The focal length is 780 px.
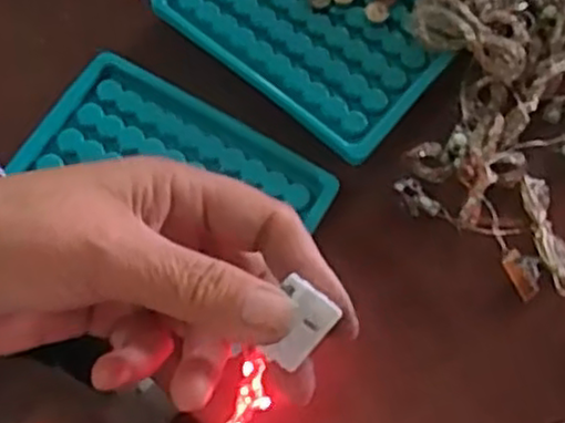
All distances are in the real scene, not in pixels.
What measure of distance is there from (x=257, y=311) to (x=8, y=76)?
222 millimetres

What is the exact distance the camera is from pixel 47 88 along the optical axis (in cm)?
39.3

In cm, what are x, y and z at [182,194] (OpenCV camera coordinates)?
(-3.5, -0.6, 27.2)

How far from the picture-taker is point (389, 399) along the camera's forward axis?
33.4 cm

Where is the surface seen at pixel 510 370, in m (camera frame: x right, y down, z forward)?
(0.097, 0.068, 0.340)

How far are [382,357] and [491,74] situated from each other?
14.8cm

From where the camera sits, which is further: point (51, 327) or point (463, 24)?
point (463, 24)

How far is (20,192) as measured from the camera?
24.8 centimetres

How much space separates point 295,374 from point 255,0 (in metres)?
0.204

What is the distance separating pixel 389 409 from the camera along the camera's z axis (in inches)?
13.06

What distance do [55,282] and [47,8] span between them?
0.675 ft

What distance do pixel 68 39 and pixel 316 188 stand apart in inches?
5.92

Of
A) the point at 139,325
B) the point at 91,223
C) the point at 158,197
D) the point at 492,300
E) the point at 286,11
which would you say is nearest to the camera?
the point at 91,223

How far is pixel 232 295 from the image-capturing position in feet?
0.806

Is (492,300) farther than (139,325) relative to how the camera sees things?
Yes

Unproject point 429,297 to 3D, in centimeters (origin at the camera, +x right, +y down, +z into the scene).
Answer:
(6.5, 3.8, 35.0)

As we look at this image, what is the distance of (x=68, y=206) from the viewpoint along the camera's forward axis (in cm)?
24.3

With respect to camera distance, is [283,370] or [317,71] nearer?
[283,370]

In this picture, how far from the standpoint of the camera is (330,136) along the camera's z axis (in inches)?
14.27

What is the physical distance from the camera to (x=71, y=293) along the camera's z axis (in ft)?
0.797

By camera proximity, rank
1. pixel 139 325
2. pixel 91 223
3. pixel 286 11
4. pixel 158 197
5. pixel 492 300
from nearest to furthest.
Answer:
pixel 91 223 < pixel 158 197 < pixel 139 325 < pixel 492 300 < pixel 286 11

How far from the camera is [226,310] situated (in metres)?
0.244

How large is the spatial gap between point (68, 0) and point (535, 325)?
27.8 centimetres
